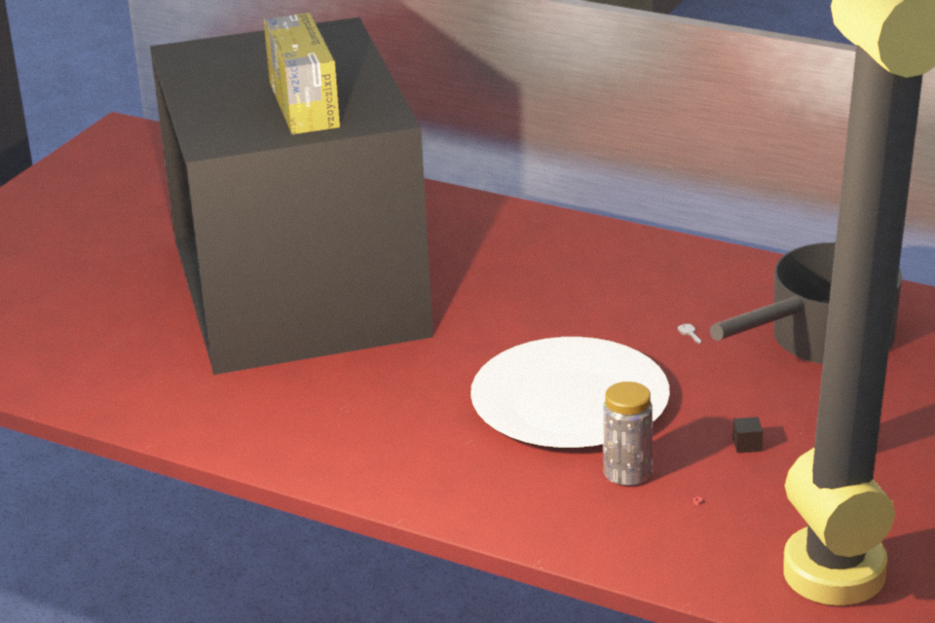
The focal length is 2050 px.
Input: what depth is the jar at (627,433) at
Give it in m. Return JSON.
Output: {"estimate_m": 2.49}
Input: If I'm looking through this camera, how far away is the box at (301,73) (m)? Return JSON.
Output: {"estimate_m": 2.64}
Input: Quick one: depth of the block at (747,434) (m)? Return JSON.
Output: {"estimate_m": 2.57}
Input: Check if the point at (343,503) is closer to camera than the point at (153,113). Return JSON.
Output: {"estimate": true}
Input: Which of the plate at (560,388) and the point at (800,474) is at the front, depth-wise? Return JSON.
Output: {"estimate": "point at (800,474)"}
